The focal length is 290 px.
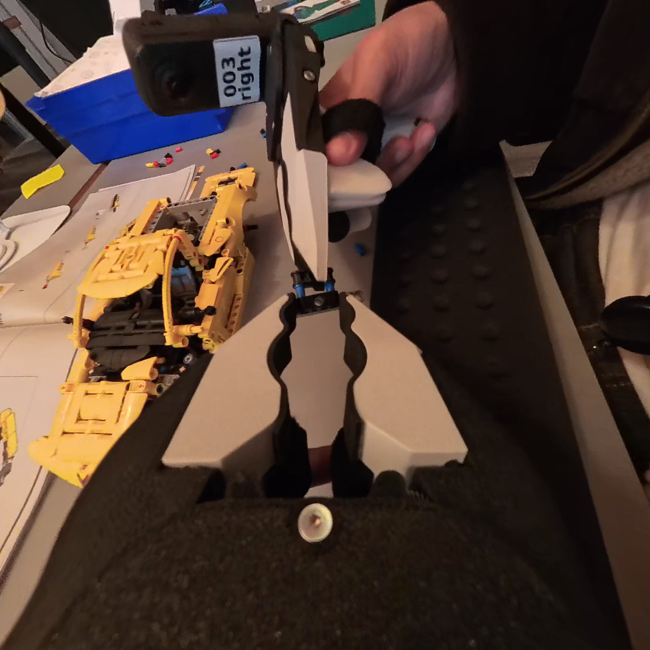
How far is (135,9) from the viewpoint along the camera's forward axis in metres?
0.46

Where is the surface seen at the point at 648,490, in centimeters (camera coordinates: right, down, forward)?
(15.9, 8.1, 14.3)

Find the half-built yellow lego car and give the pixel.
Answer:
(146, 295)

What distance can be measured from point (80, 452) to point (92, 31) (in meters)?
1.49

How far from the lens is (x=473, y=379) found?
0.496ft

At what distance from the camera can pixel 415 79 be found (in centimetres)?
17.6

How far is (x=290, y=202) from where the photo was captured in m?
0.16

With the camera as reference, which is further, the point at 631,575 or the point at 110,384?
the point at 110,384

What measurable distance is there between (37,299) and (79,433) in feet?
0.68

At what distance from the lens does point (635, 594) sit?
11.8 centimetres

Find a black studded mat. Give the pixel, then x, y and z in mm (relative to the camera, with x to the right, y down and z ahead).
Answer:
(462,276), at (88, -31, 185)

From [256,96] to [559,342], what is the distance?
0.855 ft

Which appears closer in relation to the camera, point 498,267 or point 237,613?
point 237,613

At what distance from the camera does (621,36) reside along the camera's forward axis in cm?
17.5

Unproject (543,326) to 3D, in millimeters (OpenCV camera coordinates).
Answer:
(117, 1, 155)

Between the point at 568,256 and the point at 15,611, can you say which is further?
the point at 568,256

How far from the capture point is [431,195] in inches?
9.15

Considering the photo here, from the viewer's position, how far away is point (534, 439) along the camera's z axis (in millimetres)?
131

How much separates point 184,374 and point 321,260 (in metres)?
0.09

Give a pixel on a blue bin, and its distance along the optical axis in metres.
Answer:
(120, 121), 0.439 metres
